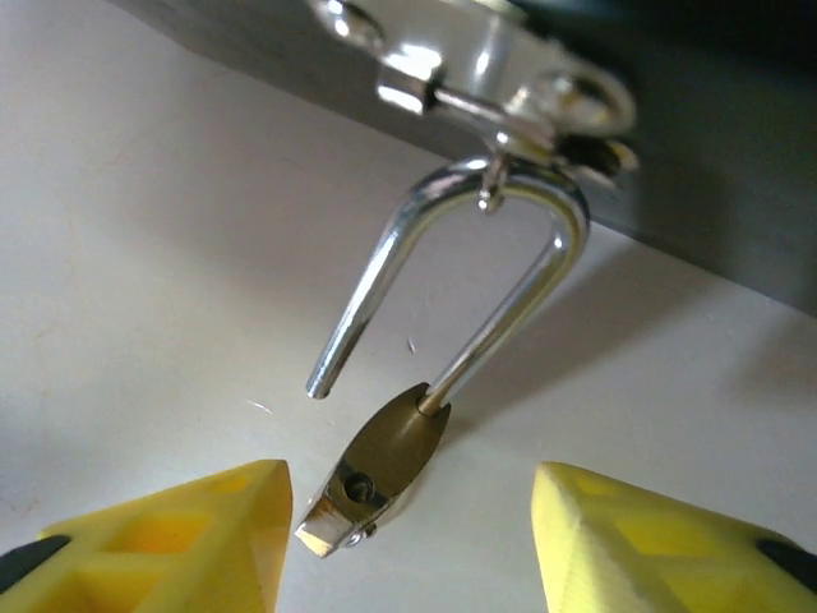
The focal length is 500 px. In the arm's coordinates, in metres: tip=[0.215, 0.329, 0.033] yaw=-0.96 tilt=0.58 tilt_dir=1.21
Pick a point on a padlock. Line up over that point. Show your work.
Padlock: at (384, 452)
Spot straight below the gripper: (413, 485)
Offset right in the picture ≈ -0.002 m
Offset up in the picture ≈ 0.009 m
Picture right, in the arm's axes = (cos(yaw), sin(yaw)) = (cos(-0.96), sin(-0.96)) = (0.574, -0.819)
Picture up, in the arm's axes = (-sin(yaw), cos(yaw)) = (0.819, 0.574)
Move = offset right × picture right + offset up × picture up = -0.002 × (0.574, -0.819) + 0.009 × (0.819, 0.574) = (0.006, 0.007) m
Target = tip + move = (0.215, 0.329) + (0.006, 0.007) = (0.221, 0.336) m
Distance to move = √(0.006² + 0.007²) = 0.009 m
Lined up already (within 0.02 m)? 0.009 < 0.02, so yes
